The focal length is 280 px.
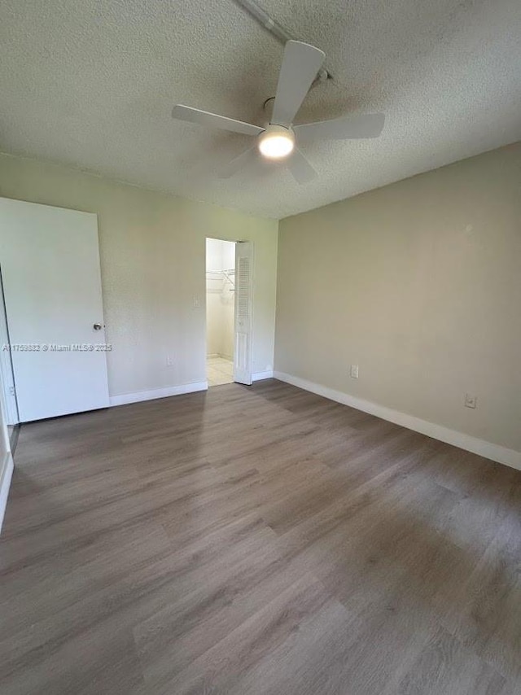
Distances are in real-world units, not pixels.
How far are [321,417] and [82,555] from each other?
2314mm

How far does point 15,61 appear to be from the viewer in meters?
1.45

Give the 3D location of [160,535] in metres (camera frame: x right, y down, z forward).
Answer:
(-0.54, 1.02, 1.54)

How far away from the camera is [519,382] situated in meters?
2.18

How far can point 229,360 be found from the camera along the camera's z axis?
5613 millimetres

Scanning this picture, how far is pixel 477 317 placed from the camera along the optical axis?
7.74ft

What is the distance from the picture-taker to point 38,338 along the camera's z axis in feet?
8.93

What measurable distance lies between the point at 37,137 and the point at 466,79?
2884 millimetres

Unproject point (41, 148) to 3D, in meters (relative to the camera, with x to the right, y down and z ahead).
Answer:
(-1.82, -1.65, 2.35)

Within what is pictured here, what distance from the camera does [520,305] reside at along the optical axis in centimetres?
214

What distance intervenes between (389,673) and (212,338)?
515 cm

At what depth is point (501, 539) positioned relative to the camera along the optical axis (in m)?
1.57

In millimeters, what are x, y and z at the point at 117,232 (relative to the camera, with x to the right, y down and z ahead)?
(-1545, -1245, 3066)

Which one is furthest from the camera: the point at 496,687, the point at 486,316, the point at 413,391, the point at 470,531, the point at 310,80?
the point at 413,391

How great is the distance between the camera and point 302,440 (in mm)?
2582

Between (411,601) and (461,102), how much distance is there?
2.65 metres

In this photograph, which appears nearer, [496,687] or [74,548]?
[496,687]

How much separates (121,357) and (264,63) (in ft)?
9.53

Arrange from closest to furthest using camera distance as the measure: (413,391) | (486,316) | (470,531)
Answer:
(470,531), (486,316), (413,391)

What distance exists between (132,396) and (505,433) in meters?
3.66

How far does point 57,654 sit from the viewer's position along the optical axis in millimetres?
1021

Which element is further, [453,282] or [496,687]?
[453,282]

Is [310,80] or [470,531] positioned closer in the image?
[310,80]
